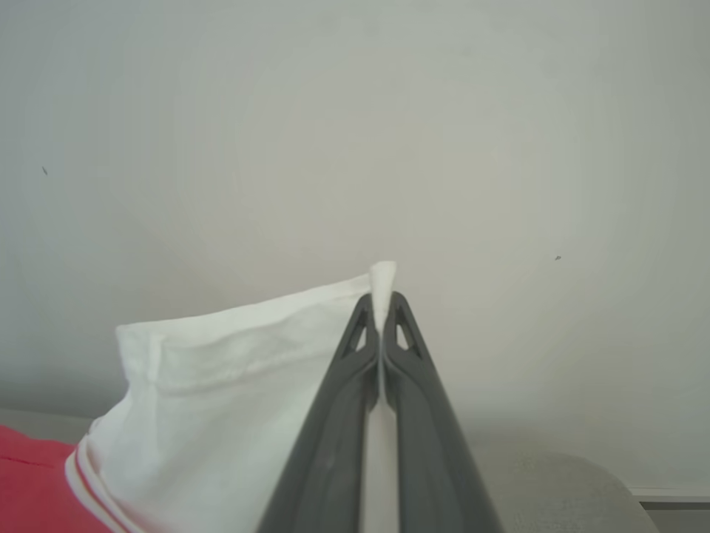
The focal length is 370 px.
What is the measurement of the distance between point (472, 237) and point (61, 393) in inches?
26.32

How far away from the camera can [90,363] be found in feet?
1.837

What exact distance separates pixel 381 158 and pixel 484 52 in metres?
0.130

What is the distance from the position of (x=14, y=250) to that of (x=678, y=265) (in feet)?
2.665

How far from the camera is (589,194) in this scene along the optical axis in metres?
0.364

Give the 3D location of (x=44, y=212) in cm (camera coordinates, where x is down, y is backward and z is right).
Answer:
(-6.2, -45.7, -36.1)

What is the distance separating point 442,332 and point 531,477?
19.6 centimetres

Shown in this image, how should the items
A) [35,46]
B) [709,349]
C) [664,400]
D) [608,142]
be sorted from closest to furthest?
[608,142]
[35,46]
[709,349]
[664,400]

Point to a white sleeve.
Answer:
(233, 386)

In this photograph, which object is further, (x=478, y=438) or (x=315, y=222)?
(x=478, y=438)

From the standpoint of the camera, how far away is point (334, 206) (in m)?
0.407

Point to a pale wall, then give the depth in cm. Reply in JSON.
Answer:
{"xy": [514, 149], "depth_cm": 35.3}

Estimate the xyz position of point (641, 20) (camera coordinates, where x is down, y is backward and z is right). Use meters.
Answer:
(-0.211, -0.289, 0.243)

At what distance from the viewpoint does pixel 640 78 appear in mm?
309

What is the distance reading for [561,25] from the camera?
30.0cm

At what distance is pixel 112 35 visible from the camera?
359 millimetres

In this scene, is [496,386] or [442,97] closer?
[442,97]

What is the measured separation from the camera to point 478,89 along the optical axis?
0.334 meters

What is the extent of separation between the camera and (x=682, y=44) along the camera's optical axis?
0.957ft
